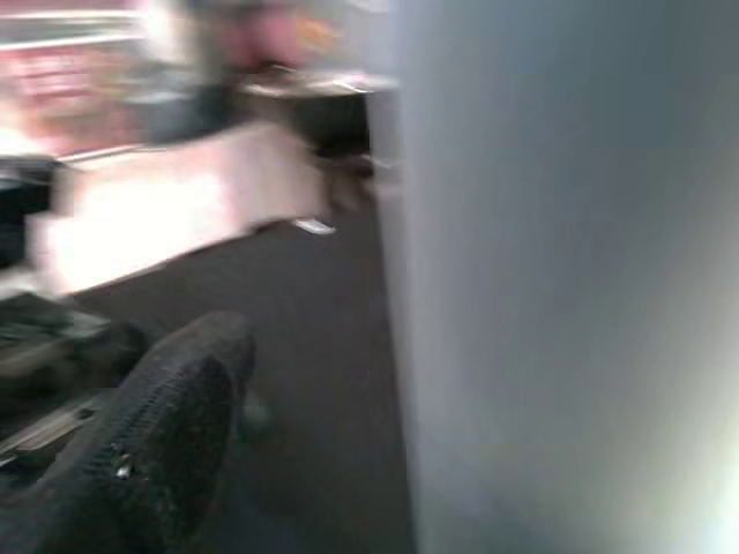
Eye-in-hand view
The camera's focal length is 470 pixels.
1. Determine the distance from the spot at (684,49) to the spot at (647,266). Measure in meters.
0.043
2. depth from camera for the spot at (693,210)
Measure in meters.
0.094
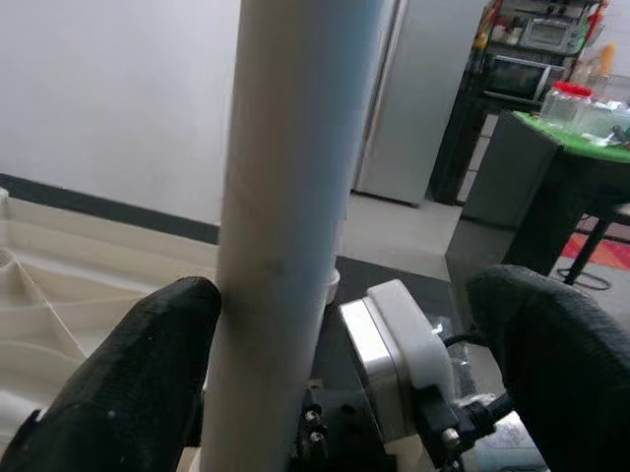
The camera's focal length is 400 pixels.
3. Determine the distance from the spot at (343,55) to the leg at pixel (294,197). Measure in meters.
0.029
4. depth from camera for the spot at (313,272)
Measure in meters.
0.094
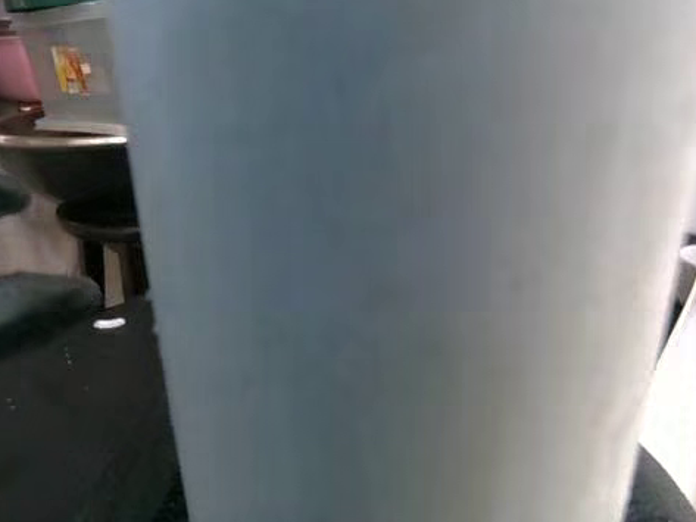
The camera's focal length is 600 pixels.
5. Determine the distance from the spot at (244,308) to the spot at (648,31). Measure in meters.
0.040
6. depth from camera for the spot at (515,383)
Measure in meters.
0.055
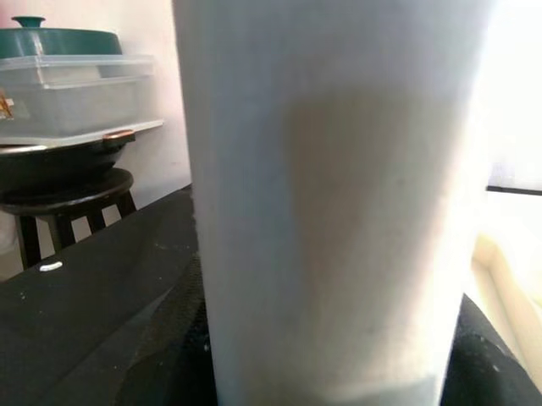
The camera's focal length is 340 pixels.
7. Determine the distance from the leg at pixel (340,194) to the spot at (26,372). Measure in meters.
0.328
8. depth from camera for the leg at pixel (340,194)
Measure in meters.
0.050
